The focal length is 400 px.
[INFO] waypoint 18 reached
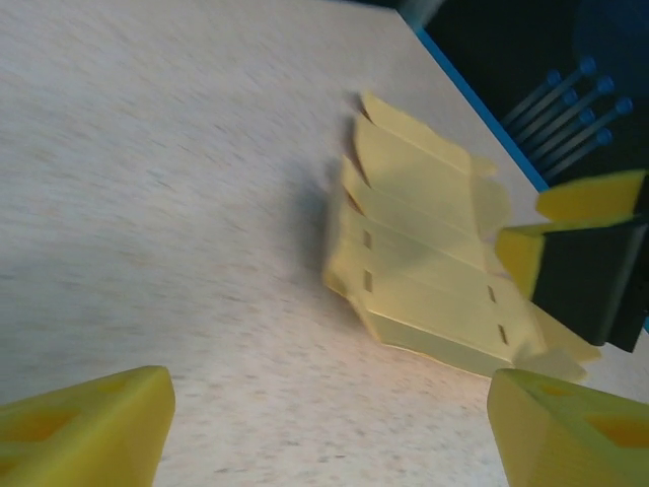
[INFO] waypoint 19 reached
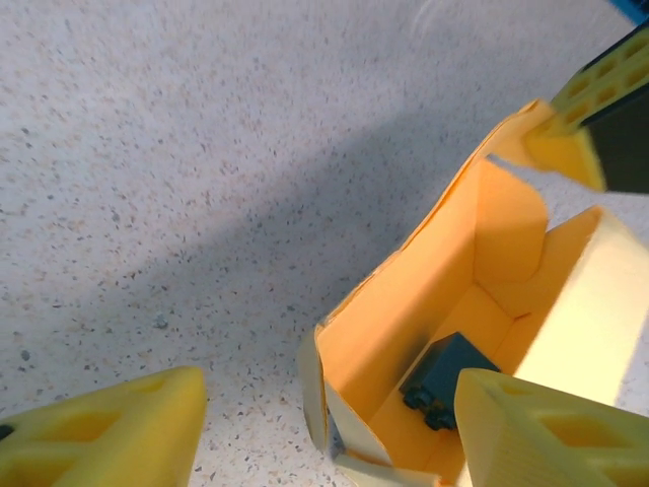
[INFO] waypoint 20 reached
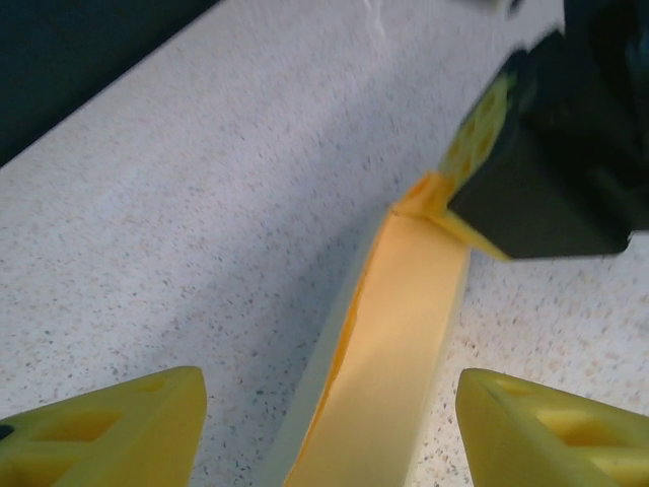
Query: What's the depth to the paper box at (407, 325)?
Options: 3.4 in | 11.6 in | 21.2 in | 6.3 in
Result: 6.3 in
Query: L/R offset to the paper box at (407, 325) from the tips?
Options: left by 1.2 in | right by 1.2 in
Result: right by 1.2 in
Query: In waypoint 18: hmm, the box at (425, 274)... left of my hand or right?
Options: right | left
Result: right
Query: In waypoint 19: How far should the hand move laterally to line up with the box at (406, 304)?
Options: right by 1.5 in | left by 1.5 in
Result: right by 1.5 in
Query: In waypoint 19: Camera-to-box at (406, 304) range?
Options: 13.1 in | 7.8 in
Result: 7.8 in
